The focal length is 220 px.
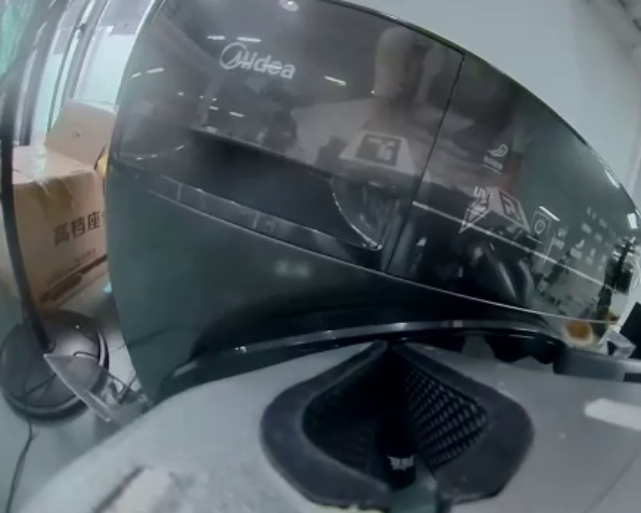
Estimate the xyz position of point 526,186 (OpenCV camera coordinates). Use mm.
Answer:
(116, -39, 88)

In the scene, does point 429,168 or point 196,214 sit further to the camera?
point 196,214

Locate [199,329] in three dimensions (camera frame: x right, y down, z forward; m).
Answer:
(-0.089, 0.053, 0.160)

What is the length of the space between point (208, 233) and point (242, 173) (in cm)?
4.1

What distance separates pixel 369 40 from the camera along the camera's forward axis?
7.9 centimetres

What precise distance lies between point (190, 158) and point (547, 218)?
0.707 feet

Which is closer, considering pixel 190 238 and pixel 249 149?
pixel 249 149

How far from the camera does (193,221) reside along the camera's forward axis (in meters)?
0.127

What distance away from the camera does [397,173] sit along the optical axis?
99 mm

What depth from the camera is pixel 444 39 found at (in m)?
0.071

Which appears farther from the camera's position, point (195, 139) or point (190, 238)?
point (190, 238)

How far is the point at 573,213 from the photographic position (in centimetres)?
8.7

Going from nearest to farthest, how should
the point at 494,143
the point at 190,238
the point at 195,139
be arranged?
the point at 494,143
the point at 195,139
the point at 190,238

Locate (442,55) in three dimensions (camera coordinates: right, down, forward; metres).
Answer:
(0.055, -0.102, 0.074)

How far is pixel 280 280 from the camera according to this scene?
13.2 cm

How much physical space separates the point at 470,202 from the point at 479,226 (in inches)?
0.60

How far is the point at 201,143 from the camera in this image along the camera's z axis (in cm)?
11.0

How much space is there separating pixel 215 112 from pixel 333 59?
0.214 feet

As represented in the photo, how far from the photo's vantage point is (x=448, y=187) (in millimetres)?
97

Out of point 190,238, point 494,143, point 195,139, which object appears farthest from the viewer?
point 190,238

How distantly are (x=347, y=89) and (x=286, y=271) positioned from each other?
10.0 centimetres

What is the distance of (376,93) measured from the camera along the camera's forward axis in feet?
0.288

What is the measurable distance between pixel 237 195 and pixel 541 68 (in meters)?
0.196
